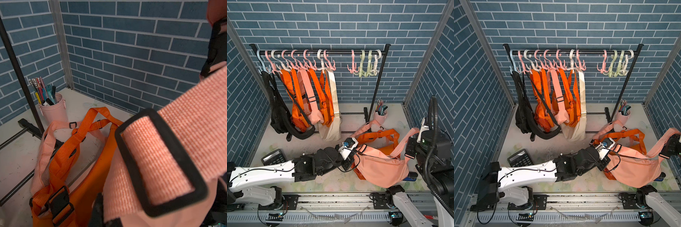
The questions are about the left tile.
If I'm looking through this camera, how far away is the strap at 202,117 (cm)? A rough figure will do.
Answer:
6 centimeters.
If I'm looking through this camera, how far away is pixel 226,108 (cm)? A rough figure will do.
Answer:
6 centimeters.
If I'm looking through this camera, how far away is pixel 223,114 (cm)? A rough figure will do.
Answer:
6 centimeters.
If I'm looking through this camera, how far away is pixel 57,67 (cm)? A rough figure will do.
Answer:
73 centimeters.
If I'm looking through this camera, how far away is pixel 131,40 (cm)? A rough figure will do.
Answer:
52 centimeters.
